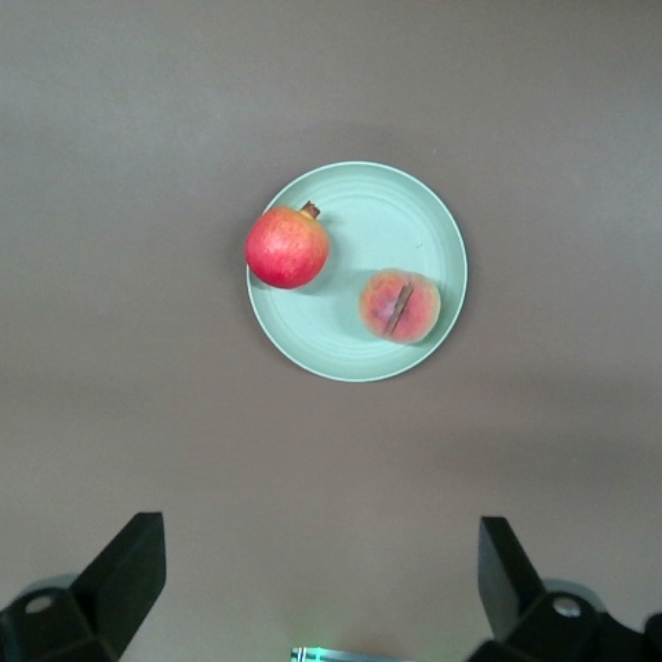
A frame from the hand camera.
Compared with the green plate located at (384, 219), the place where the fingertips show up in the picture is lower.
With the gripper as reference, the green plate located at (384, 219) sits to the right.
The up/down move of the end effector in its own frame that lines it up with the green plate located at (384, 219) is 5.2 inches up.
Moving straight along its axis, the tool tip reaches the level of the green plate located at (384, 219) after 16.2 inches.
